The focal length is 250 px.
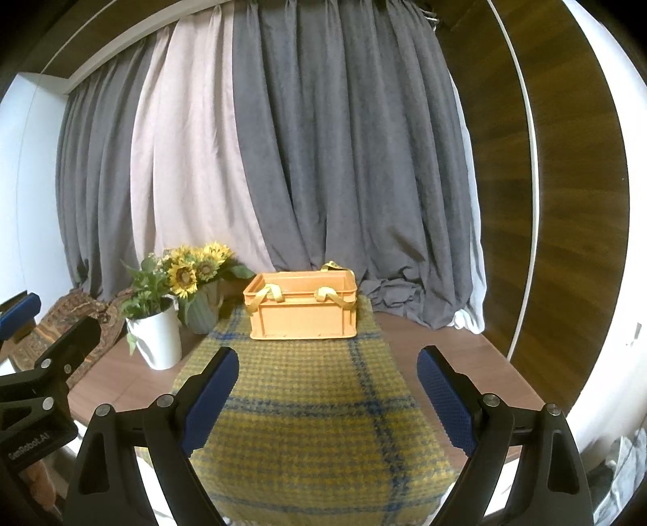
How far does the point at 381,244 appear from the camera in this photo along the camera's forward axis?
0.77m

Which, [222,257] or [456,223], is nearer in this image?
[456,223]

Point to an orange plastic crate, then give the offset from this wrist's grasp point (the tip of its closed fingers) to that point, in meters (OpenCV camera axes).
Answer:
(303, 308), offset (-0.060, 0.040, 0.500)

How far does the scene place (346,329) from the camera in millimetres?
651

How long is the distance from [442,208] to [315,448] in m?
0.60

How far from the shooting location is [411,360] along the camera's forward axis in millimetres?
548

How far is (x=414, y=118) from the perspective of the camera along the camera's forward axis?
55.9 cm

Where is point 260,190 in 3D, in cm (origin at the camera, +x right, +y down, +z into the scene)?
(-20.8, -27.1, 72.3)

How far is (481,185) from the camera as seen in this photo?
576mm

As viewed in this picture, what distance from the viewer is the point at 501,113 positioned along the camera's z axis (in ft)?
1.31

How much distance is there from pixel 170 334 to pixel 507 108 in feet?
3.24

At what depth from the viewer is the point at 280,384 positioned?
48.2 centimetres

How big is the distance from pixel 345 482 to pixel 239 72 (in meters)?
1.08

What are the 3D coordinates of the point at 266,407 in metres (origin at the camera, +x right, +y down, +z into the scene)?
(-0.114, 0.244, 0.414)

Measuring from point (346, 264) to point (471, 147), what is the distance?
54.7cm

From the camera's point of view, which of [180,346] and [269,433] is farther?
[180,346]

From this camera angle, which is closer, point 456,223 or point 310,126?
point 456,223

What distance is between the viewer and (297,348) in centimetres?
61.6
